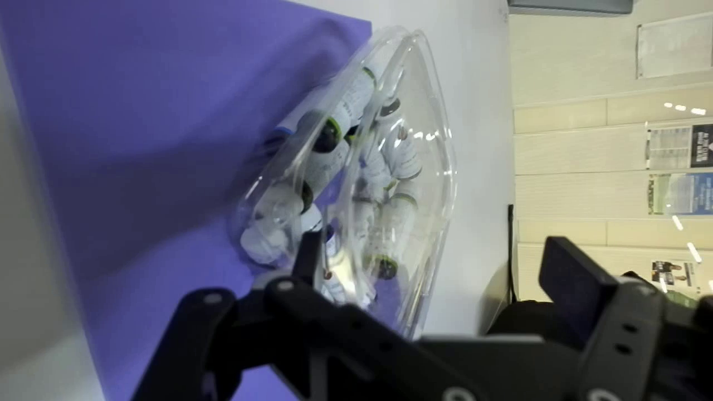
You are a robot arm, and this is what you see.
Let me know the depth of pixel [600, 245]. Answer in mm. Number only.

4123

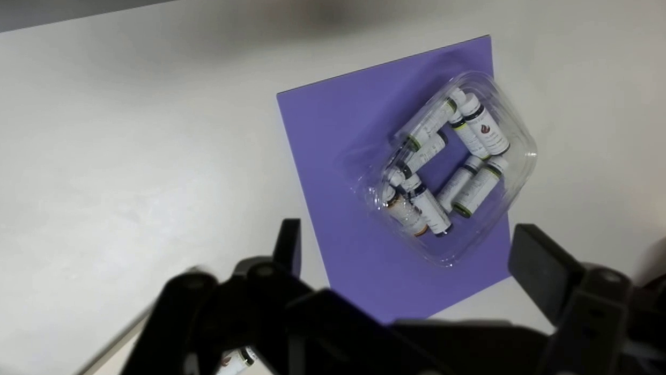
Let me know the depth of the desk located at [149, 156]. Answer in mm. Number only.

363

